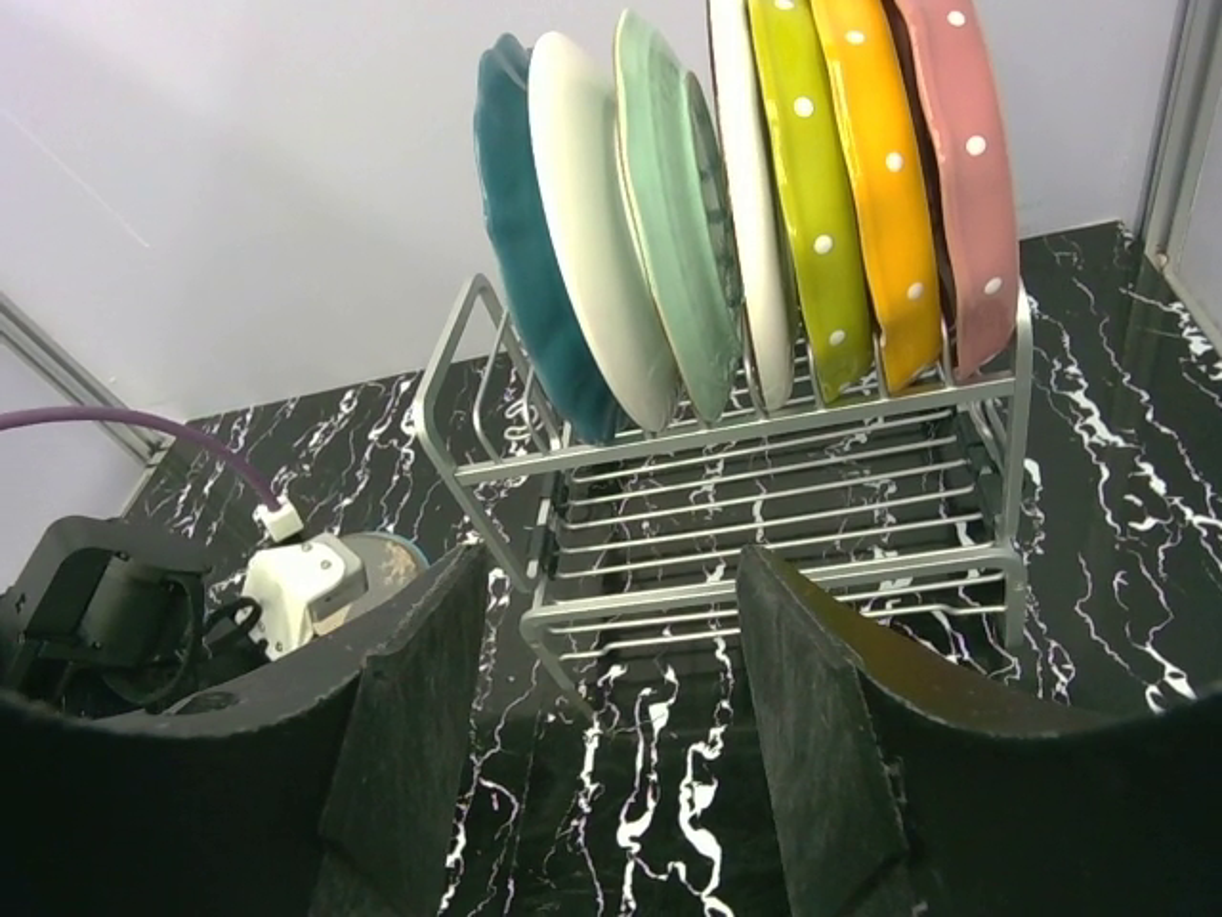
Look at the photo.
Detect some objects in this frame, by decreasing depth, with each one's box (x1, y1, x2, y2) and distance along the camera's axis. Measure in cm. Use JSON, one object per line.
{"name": "metal dish rack", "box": [412, 275, 1033, 707], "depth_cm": 55.0}
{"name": "teal plate", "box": [474, 34, 622, 445], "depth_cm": 31.9}
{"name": "white plate", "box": [529, 32, 678, 432], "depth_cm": 30.9}
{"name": "mint green plate", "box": [615, 11, 743, 420], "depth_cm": 29.1}
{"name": "white plate", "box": [708, 0, 796, 409], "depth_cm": 28.9}
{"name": "yellow plate", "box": [748, 0, 873, 401], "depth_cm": 27.2}
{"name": "yellow plate", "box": [811, 0, 941, 390], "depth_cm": 26.4}
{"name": "pink plate", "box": [892, 0, 1020, 380], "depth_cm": 25.7}

